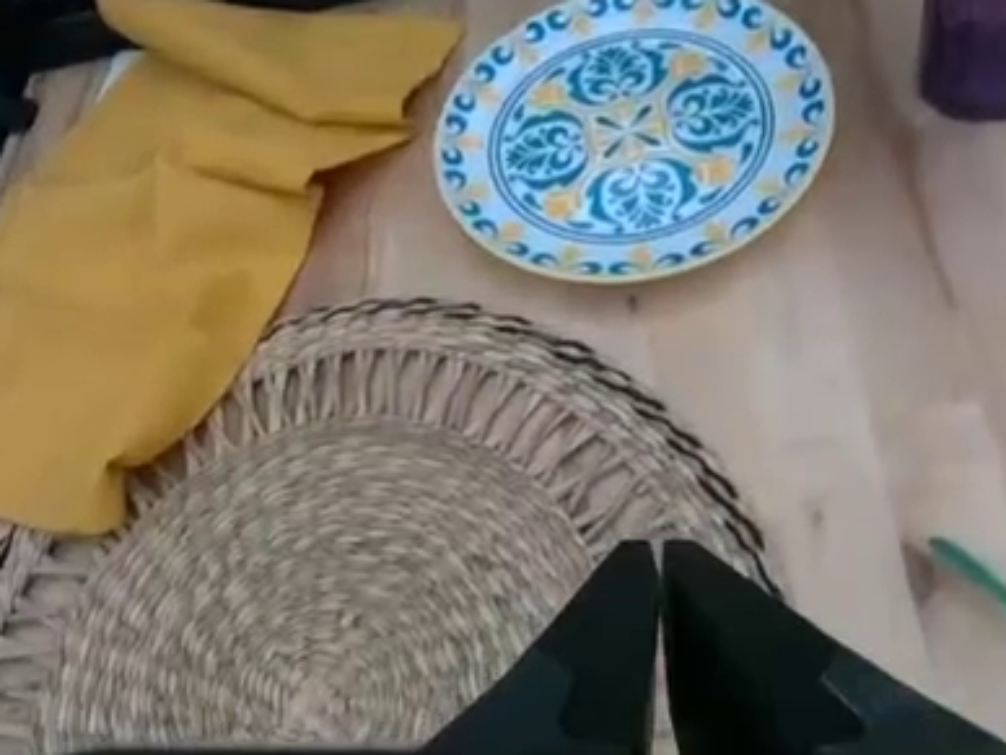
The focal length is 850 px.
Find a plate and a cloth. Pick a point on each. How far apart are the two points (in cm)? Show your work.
Plate: pixel (633, 133), depth ≈ 44.4 cm
Cloth: pixel (76, 341), depth ≈ 44.2 cm
Difference in the image plane ≈ 31.4 cm
Depth difference = 44.4 - 44.2 = 0.2 cm
Total distance = sqrt(difference in the image plane^2 + depth difference^2) = sqrt(31.4^2 + 0.2^2) = 31.4 cm
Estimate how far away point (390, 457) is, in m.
0.38
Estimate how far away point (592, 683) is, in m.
0.07
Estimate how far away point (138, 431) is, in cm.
39.4
